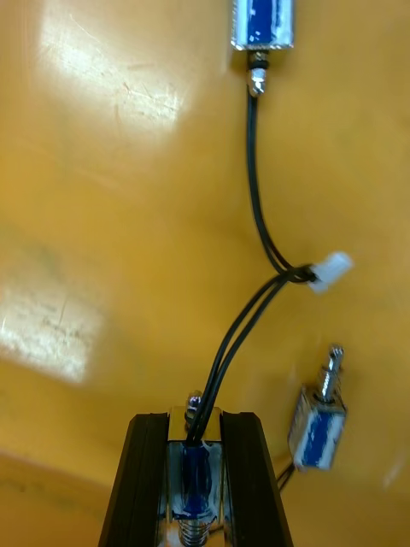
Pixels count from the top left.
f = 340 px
1. Quick one: depth of pixel (307, 464)?
0.134 meters.
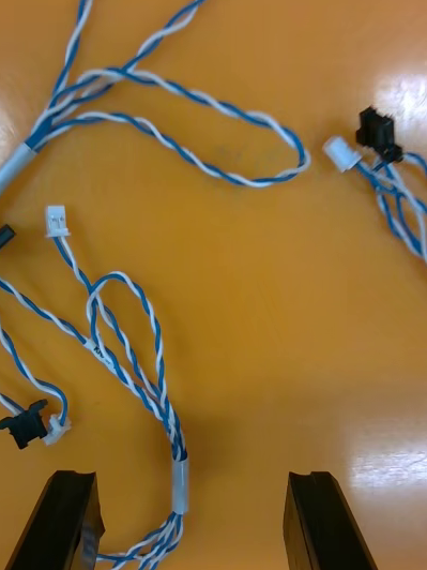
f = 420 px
2. Quick one: depth of pixel (416, 210)?
0.112 meters.
